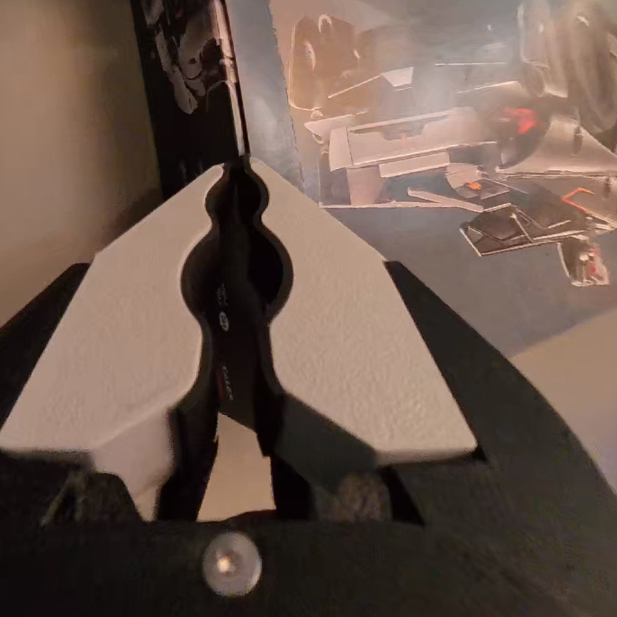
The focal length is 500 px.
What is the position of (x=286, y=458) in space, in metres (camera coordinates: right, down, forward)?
(-0.005, 0.022, 0.083)

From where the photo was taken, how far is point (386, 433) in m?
0.072

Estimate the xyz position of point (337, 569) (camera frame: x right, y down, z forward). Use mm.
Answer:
(2, 25, 56)

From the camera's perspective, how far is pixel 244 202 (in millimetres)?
128

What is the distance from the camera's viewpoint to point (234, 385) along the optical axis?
0.182 meters

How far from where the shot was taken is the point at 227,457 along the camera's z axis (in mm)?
224

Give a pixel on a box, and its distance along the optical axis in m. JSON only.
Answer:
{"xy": [480, 72], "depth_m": 0.217}

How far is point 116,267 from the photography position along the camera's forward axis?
0.089 meters

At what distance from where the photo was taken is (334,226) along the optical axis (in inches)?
4.17

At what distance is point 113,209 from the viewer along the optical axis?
18.7 centimetres

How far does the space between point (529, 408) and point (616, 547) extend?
0.057 ft

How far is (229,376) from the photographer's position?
18.3 centimetres
